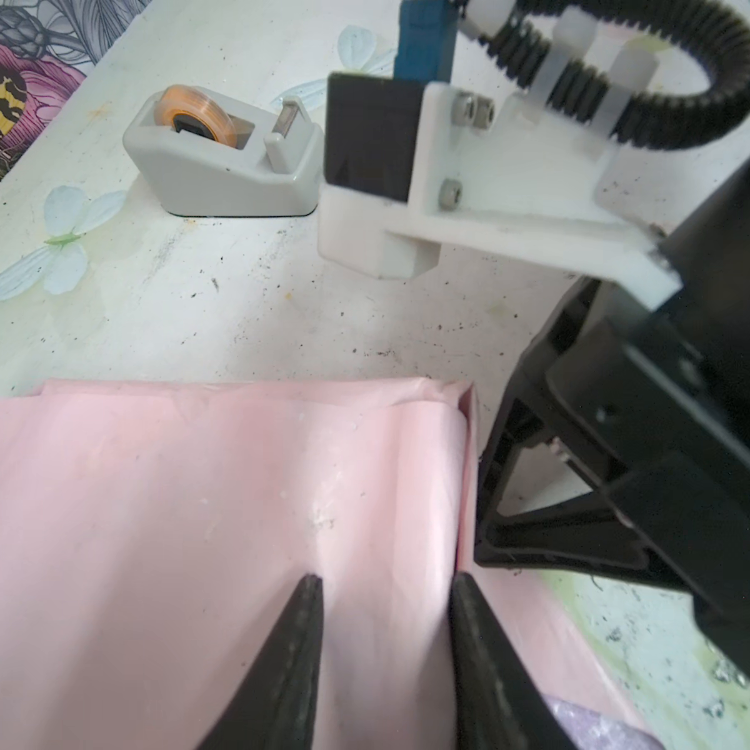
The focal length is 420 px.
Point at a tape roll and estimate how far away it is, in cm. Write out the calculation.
Position in the image: (184, 110)
Endpoints: (158, 101), (232, 123)
Apparent size = √((232 - 158)² + (123 - 101)²) = 77 px
Physical size ≈ 4.2 cm
Distance = focal length · physical size / apparent size = 420 · 4.2 / 77 = 22.9 cm
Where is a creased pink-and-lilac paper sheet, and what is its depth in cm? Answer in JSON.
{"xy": [67, 548], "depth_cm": 11.4}
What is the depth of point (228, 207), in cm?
26.9
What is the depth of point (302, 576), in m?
0.098
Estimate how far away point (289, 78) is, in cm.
33.9
